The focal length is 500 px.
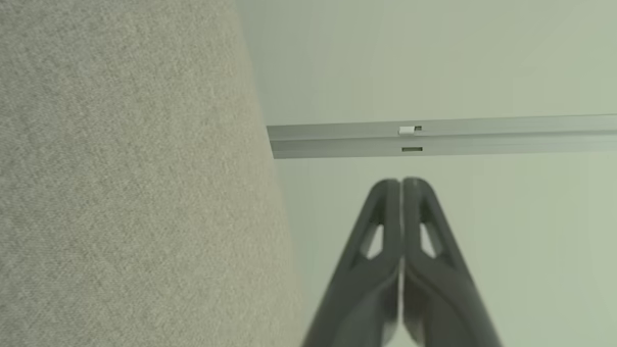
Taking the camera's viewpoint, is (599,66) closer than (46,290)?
No

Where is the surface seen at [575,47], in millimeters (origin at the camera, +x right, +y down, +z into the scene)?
(386, -184, 670)

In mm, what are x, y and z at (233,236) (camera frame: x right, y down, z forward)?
(-51, 44, 366)

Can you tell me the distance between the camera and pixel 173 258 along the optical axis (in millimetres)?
284

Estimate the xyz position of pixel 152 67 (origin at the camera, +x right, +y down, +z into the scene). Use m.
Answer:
(-0.079, -0.055, 0.272)

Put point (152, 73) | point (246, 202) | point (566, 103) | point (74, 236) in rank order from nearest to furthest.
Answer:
1. point (74, 236)
2. point (152, 73)
3. point (246, 202)
4. point (566, 103)

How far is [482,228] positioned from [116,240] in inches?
30.49

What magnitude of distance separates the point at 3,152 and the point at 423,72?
0.637m

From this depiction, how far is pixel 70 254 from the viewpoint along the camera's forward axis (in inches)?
8.37

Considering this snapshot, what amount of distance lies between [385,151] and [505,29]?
273mm

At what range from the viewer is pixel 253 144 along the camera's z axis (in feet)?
1.405

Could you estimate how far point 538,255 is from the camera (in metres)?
0.912

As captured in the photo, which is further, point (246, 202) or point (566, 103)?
point (566, 103)

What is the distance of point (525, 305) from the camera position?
995 mm

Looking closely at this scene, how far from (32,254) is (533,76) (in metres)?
0.699

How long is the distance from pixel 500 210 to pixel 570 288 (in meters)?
0.263

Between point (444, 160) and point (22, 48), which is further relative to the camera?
point (444, 160)

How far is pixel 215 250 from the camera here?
0.335m

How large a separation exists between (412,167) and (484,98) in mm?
168

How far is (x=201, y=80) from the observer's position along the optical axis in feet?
1.074

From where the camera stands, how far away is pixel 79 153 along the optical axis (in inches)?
8.58

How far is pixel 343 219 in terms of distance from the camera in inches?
36.60

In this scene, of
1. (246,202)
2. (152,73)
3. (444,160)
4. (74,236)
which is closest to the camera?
(74,236)
